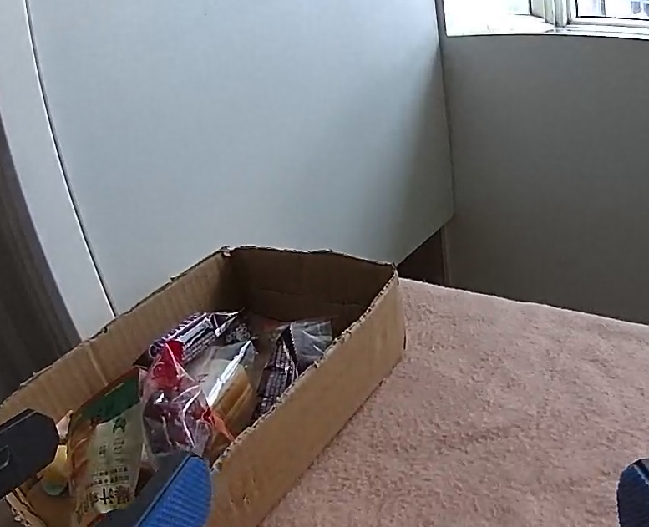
- Which of point (493,323) and point (125,432) is the camera farther from?
- Point (493,323).
- how about point (218,207), is it farther than 370 mm from the camera
Return a boolean.
- True
- Which lies at a shorter distance from the camera: point (285,403) or point (498,183)?
- Point (285,403).
- Camera distance of point (606,338), in millimeters?
- 312 mm.
